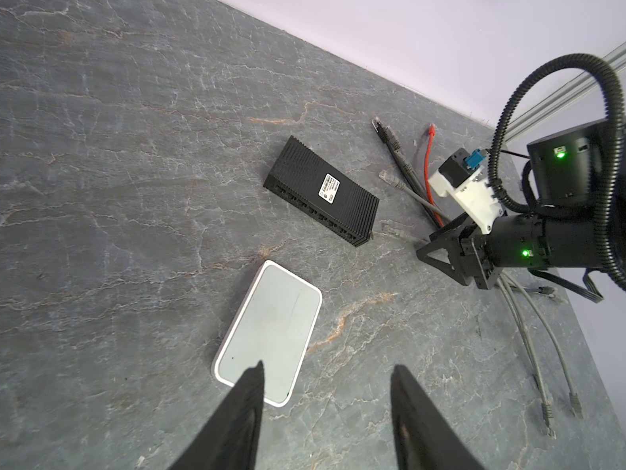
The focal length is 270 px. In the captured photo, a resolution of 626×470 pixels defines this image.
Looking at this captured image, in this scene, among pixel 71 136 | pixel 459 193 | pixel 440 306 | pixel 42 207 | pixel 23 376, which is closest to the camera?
pixel 23 376

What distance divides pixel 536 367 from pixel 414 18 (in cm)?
57.9

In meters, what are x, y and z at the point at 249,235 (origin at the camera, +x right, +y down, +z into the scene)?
(-0.068, 0.000, 0.290)

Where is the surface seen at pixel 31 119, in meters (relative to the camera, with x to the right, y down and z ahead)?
(-0.242, -0.093, 0.237)

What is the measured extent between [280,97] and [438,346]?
1.273 feet

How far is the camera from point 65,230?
22.2 cm

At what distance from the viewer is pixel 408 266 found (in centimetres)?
37.9

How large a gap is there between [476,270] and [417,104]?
0.390 m

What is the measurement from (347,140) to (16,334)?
15.49 inches

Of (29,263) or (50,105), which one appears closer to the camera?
(29,263)

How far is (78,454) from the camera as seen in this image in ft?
0.608

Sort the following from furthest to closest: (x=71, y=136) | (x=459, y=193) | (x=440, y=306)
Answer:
(x=440, y=306) > (x=459, y=193) > (x=71, y=136)

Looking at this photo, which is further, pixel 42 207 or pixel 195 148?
pixel 195 148

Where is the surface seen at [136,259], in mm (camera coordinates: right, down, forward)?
(-152, 19, 237)

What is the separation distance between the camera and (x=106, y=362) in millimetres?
206

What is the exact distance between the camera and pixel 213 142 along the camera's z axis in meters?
0.308

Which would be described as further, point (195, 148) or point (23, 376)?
point (195, 148)

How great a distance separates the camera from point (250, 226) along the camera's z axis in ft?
0.964

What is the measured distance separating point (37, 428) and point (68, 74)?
280mm

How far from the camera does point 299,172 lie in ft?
1.032

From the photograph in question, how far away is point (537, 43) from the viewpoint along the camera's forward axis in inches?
20.89

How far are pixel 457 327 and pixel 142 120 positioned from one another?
46.2cm

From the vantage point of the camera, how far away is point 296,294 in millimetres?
267
